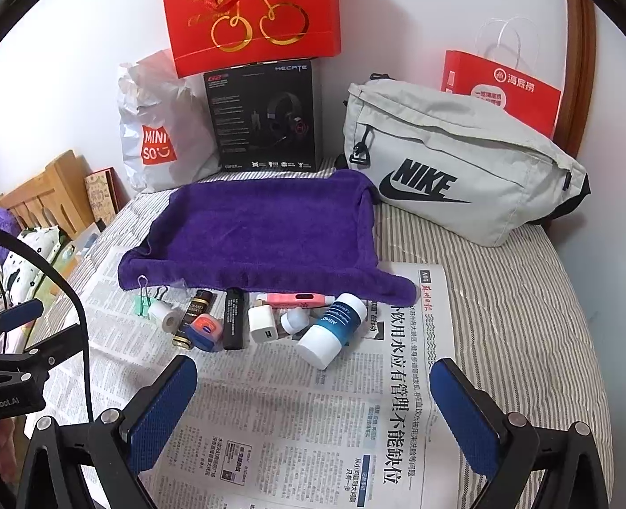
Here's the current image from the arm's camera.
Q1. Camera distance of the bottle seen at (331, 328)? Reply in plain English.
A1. Close to 24.7 centimeters.

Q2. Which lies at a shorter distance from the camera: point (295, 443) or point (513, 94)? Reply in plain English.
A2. Pretty sure it's point (295, 443).

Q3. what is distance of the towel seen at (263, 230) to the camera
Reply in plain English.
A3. It's about 40.3 centimeters away.

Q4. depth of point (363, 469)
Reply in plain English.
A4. 17.5 centimeters from the camera.

